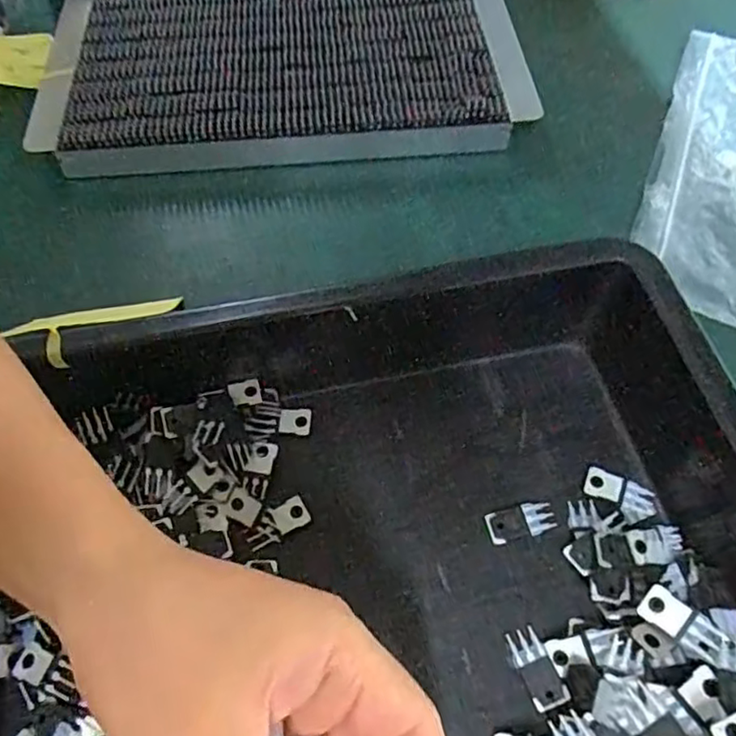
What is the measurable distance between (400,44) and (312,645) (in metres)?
0.467

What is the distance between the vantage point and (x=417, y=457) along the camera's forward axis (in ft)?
1.139

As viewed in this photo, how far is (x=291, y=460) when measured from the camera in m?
0.340

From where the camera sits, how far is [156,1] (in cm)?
53.8

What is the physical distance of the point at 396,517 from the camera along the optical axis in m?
0.329

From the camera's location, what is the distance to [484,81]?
48.2 centimetres

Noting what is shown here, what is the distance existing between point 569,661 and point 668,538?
75 millimetres

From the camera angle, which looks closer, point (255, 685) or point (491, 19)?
point (255, 685)

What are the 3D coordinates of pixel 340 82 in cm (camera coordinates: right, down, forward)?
(-2.2, -22.2, 48.8)

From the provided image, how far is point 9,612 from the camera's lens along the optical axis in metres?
0.293

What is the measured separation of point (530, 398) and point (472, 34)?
12.75 inches

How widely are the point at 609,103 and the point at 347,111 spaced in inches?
8.89

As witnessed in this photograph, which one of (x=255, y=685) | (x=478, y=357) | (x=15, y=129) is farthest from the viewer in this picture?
(x=15, y=129)

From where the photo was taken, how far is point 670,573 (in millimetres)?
294

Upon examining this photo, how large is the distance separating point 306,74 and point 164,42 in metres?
0.124

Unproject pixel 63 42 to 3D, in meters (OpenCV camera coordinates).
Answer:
(-0.254, -0.271, 0.510)

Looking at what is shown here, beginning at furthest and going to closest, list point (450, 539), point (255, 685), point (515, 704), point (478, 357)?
point (478, 357) > point (450, 539) > point (515, 704) > point (255, 685)

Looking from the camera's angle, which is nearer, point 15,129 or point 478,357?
point 478,357

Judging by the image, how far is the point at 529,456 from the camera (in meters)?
0.347

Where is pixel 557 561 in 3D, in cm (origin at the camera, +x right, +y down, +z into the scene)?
(9.3, 9.5, 31.7)

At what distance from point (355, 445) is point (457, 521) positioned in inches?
2.63

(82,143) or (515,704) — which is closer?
(515,704)

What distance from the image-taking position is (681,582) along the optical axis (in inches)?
11.47
